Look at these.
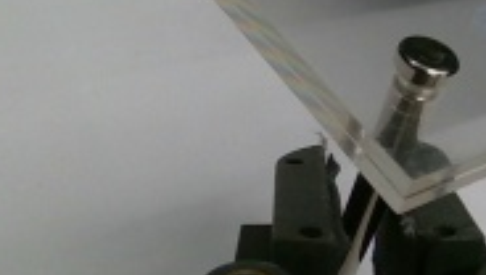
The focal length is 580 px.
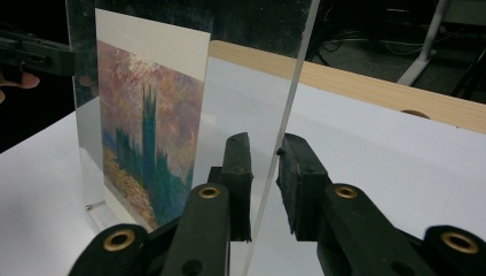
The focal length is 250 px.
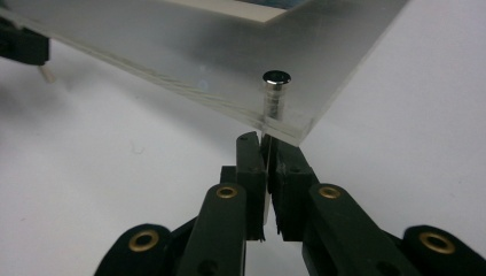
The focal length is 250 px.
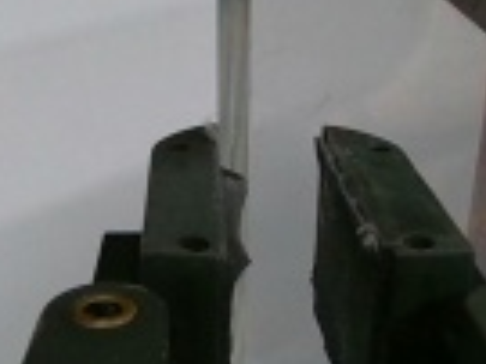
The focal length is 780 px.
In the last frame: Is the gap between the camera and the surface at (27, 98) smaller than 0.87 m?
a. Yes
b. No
a.
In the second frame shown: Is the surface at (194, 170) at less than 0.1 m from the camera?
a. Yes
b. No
b.
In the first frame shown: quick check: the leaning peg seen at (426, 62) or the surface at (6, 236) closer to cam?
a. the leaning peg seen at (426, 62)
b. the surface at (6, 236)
a.
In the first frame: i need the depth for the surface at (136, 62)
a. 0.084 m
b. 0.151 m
b.
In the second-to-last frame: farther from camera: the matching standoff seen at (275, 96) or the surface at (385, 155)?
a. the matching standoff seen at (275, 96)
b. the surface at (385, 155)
b.
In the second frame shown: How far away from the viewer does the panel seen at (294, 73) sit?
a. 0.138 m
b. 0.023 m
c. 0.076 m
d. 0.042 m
c.
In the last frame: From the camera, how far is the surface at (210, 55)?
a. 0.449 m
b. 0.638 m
a.
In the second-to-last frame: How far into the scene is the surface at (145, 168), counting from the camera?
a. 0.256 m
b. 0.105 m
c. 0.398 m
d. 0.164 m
d.
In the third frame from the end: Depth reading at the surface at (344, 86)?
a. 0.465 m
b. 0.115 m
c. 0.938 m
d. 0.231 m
a.
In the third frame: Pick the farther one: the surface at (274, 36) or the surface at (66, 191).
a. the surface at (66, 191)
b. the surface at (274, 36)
b.
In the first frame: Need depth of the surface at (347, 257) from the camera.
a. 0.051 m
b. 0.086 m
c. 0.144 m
b.
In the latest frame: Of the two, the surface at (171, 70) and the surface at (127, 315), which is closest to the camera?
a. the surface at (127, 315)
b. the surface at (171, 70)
a.
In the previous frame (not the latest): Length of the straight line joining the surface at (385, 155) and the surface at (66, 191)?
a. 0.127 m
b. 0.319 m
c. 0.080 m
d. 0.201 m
d.
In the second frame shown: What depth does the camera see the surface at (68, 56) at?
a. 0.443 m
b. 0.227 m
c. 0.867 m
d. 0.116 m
b.
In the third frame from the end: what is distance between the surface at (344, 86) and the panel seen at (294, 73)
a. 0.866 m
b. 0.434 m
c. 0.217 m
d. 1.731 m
b.
